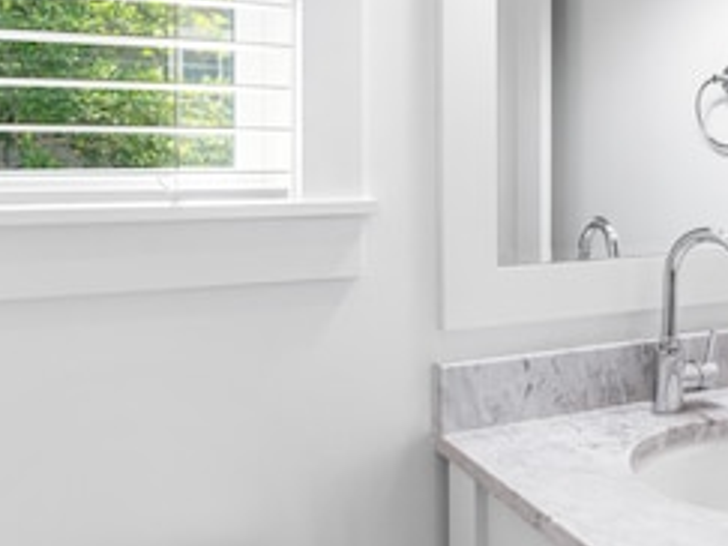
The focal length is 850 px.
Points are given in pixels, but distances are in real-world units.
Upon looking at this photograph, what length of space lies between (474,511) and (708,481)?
0.36 metres

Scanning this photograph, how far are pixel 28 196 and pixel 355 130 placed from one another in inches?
16.5

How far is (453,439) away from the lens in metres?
1.22

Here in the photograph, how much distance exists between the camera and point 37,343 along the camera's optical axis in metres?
1.10

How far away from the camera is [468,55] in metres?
1.20

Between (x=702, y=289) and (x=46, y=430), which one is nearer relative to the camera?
(x=46, y=430)

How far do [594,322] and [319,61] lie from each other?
0.60 m

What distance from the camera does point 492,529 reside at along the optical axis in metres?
1.18

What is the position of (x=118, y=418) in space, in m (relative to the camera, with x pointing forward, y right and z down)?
(1.14, -0.30, 0.17)

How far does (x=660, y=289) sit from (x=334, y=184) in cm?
59

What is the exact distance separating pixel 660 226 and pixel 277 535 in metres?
0.76

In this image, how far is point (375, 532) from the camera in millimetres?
1269

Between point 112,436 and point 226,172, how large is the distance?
36 centimetres

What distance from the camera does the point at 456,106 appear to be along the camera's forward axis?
1209 millimetres

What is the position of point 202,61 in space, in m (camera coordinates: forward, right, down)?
(1.18, -0.22, -0.30)

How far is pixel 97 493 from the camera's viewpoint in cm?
115

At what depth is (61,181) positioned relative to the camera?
1139mm

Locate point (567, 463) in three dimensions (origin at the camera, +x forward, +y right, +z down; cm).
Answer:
(112, 27, 24)

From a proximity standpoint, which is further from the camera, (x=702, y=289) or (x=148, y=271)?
(x=702, y=289)

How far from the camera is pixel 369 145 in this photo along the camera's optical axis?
1191 mm

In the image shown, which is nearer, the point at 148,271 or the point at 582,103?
the point at 148,271
